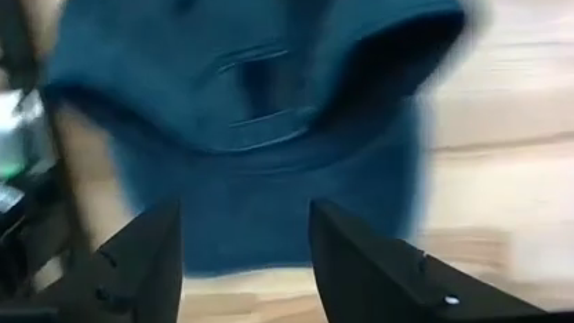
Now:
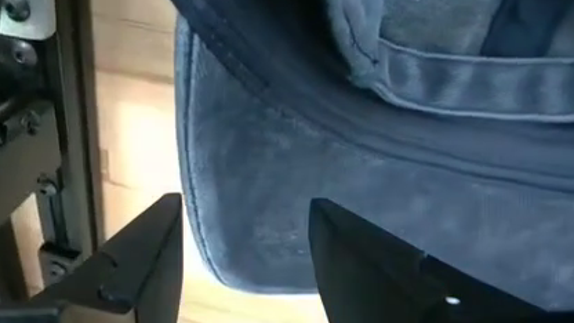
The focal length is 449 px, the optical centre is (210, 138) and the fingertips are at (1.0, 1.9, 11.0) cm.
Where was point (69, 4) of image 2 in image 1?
[58, 152]
